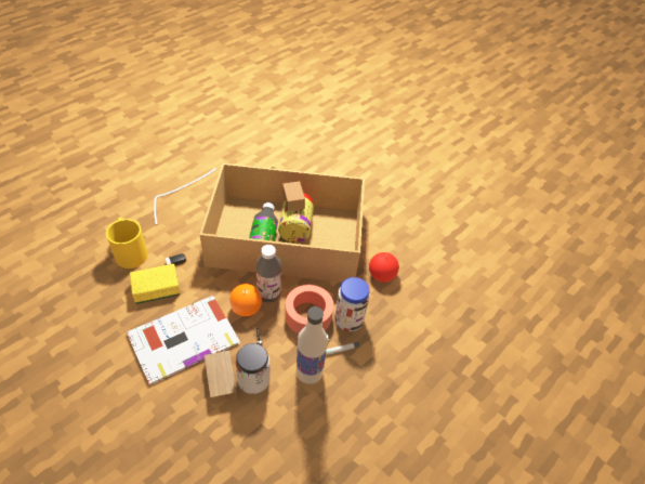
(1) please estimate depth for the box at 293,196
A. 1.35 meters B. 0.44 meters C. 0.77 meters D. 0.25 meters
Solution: A.
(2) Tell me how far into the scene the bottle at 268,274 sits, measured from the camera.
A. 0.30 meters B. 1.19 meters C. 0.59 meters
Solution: B.
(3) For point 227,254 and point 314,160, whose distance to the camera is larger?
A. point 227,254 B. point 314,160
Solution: B.
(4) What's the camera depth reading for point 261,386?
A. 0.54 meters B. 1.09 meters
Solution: B.
